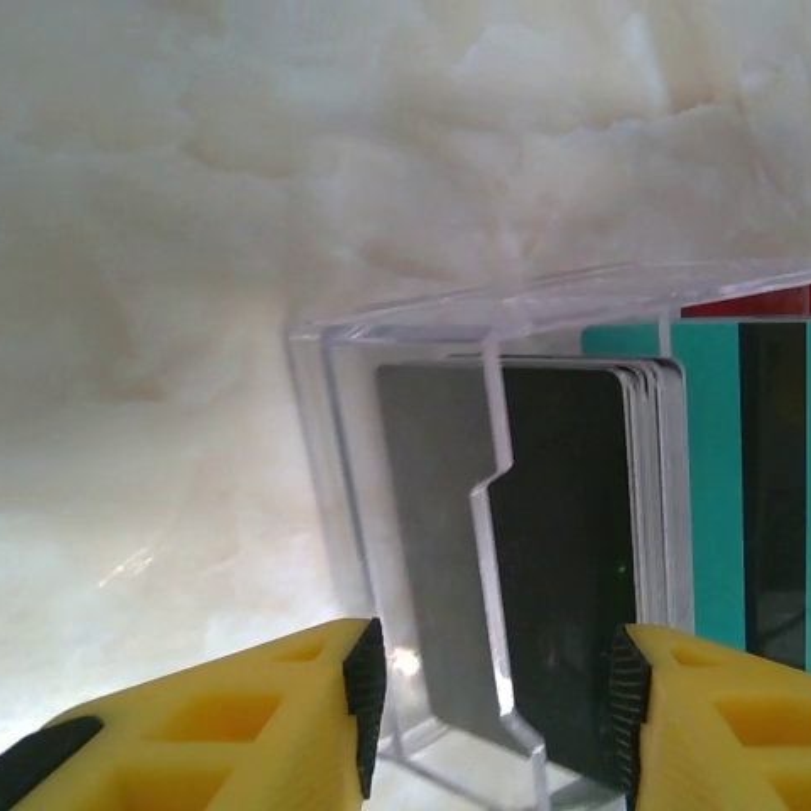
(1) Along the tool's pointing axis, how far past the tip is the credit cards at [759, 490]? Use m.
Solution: approximately 0.04 metres
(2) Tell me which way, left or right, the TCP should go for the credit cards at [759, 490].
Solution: right
